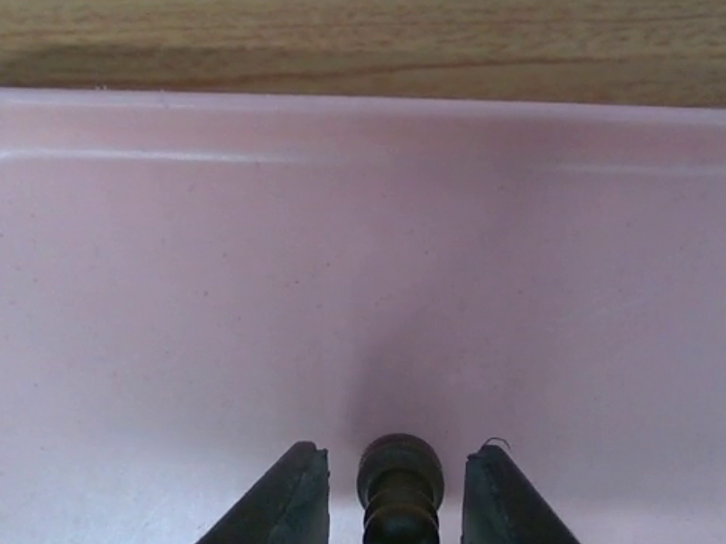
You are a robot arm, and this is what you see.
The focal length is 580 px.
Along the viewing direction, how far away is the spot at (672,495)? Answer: Roughly 10.4 centimeters
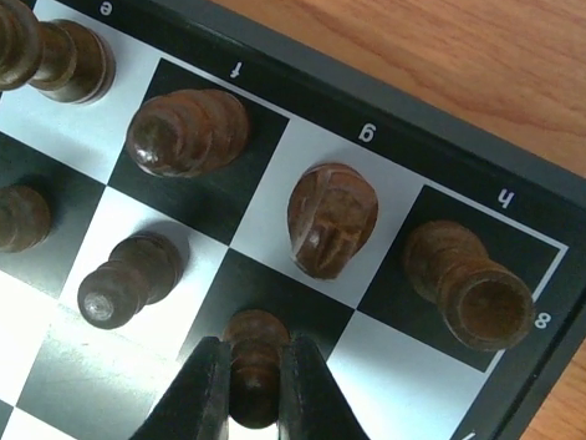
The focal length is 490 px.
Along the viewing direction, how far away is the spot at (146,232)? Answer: Roughly 11.0 centimeters
